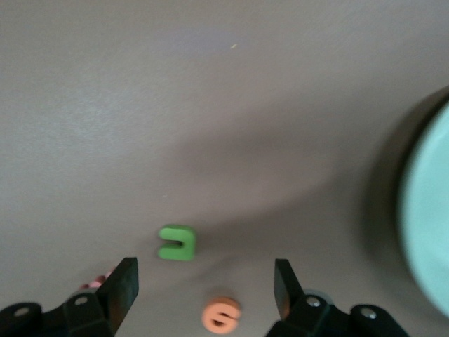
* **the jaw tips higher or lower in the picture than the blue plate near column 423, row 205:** lower
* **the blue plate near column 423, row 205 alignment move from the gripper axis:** right: 5.8 inches, up: 1.3 inches
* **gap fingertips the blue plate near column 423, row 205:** 6.1 inches
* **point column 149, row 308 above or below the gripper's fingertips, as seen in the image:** below
